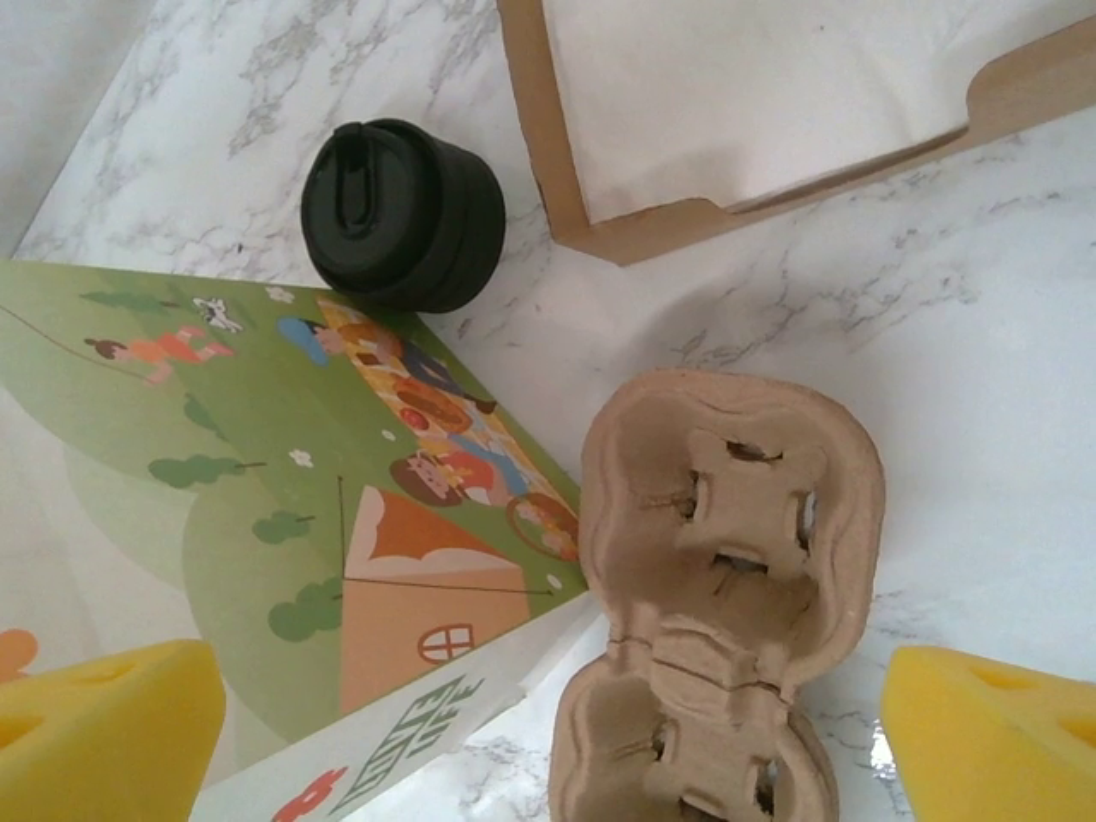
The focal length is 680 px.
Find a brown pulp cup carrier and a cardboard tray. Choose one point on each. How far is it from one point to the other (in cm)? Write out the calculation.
Brown pulp cup carrier: at (732, 488), depth ≈ 27.2 cm
Cardboard tray: at (1045, 81), depth ≈ 18.9 cm
Difference across the image ≈ 14.0 cm
Depth difference = 27.2 - 18.9 = 8.3 cm
Straight-line distance = √(difference across the image² + depth difference²) = √(14.0² + 8.3²) = 16.3 cm
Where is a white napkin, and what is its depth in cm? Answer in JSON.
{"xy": [725, 101], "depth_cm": 26.1}
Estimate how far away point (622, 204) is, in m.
0.29
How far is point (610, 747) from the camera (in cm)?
27.6
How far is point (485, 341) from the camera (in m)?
0.36
